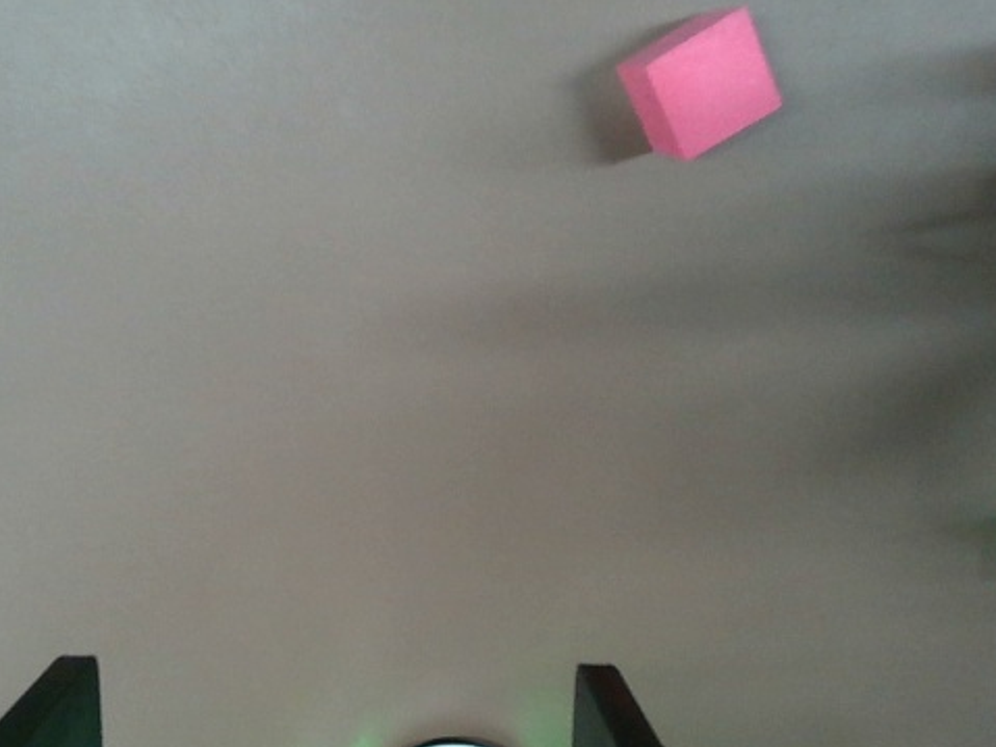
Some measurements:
gripper lateral delta to the pink cube seen at column 699, row 84 ... Right 7.1 in
Cam-frame fingertip up/down to face the pink cube seen at column 699, row 84 ... Up
depth of the pink cube seen at column 699, row 84 ... 17.4 in
